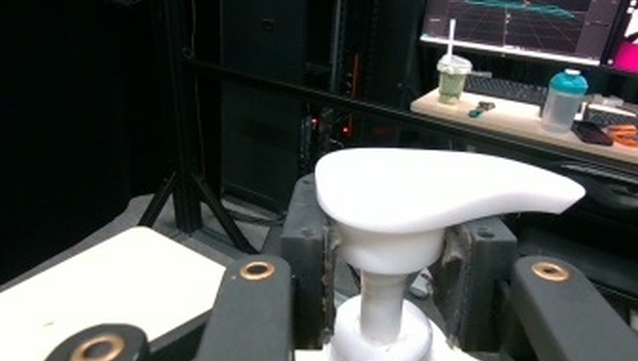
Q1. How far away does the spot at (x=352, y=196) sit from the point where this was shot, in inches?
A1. Looks like 3.2 in.

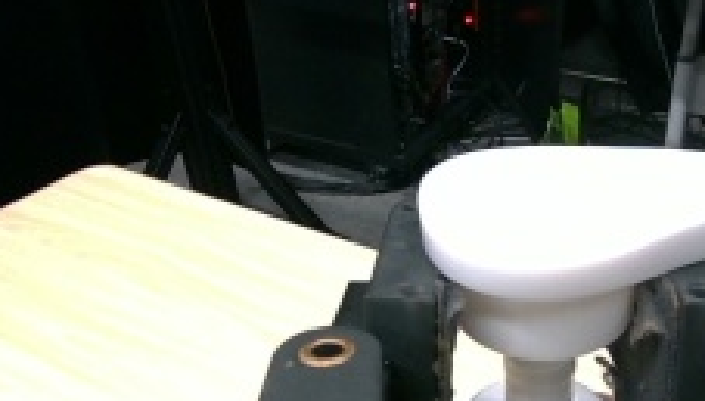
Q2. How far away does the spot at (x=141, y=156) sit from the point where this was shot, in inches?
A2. Looks like 71.6 in.

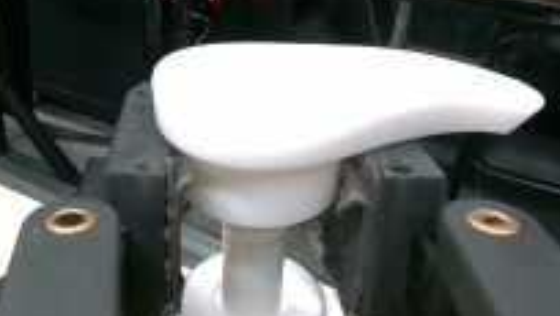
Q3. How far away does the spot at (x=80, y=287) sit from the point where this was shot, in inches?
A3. Looks like 2.3 in.

